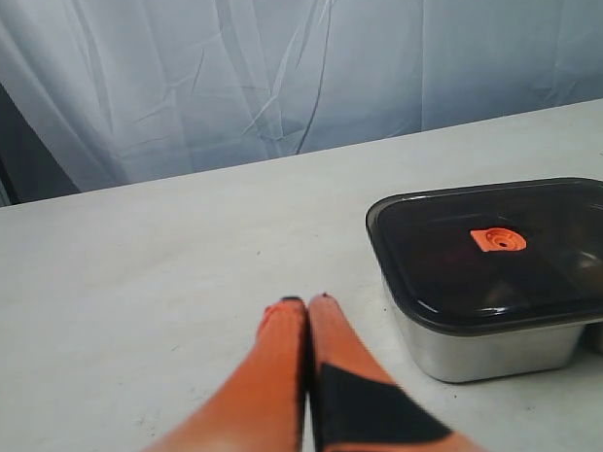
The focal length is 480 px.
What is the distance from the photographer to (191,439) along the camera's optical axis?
64 mm

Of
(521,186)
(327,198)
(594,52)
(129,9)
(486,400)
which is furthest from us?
(594,52)

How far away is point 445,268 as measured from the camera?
0.368m

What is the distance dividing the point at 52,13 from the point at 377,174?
1.569 feet

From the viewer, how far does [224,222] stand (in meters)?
0.551

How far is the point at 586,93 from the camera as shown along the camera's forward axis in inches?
34.52

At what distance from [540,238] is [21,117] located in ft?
2.381

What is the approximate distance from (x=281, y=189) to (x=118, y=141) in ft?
0.956

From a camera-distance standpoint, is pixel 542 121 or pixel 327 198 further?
pixel 542 121

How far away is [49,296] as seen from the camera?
18.04 inches

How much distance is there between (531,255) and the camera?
37.7 cm

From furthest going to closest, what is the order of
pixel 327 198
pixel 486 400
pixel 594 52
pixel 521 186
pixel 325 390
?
pixel 594 52 > pixel 327 198 > pixel 521 186 > pixel 486 400 > pixel 325 390

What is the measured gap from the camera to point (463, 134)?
713mm

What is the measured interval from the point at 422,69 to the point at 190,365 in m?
0.619

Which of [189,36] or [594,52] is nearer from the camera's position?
[189,36]

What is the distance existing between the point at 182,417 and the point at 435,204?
26.1 centimetres

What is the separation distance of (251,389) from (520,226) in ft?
1.321

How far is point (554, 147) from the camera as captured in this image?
651mm

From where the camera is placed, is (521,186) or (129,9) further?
(129,9)

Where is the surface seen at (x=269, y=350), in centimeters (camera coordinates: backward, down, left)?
(-9.0, 2.3, 0.6)

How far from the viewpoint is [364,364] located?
0.282 ft

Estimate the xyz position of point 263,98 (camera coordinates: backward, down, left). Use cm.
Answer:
(-75.1, -20.2, 6.1)

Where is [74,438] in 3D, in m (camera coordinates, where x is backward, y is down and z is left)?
(-0.326, 0.140, 0.150)
